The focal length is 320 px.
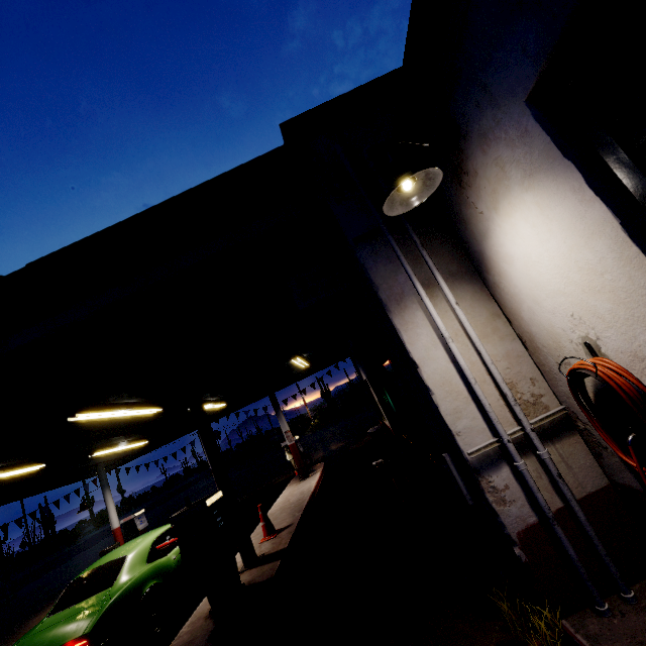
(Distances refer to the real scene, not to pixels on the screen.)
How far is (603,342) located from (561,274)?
18.7 inches

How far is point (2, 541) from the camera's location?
4312cm

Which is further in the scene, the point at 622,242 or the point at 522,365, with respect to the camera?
the point at 522,365

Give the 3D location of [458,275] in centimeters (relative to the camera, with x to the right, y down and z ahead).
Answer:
(125, -44, 296)

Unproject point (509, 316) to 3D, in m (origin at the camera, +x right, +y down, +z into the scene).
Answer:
(1.60, -0.06, 2.78)

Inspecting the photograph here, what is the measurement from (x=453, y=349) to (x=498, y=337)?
455 millimetres

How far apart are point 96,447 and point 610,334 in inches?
532

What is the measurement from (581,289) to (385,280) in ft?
4.83

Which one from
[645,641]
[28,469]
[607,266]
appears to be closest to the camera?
[607,266]

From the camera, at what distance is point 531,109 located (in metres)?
1.71

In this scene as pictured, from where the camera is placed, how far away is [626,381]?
5.93 ft

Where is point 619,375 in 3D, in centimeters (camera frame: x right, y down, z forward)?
(169, 30, 184)

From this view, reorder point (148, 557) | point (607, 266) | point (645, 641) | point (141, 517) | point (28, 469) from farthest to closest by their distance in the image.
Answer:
point (141, 517)
point (28, 469)
point (148, 557)
point (645, 641)
point (607, 266)

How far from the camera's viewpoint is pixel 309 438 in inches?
1243

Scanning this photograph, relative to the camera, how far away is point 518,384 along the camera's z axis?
8.91 ft

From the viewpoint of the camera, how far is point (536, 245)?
6.92 ft

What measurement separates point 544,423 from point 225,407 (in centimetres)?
1491

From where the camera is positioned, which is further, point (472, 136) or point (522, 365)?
point (522, 365)

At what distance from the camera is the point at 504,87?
1.80m

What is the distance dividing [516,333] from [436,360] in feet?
2.37

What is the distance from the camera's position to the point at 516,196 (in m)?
2.08

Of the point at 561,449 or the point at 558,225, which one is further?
the point at 561,449

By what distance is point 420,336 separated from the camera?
2.88 m
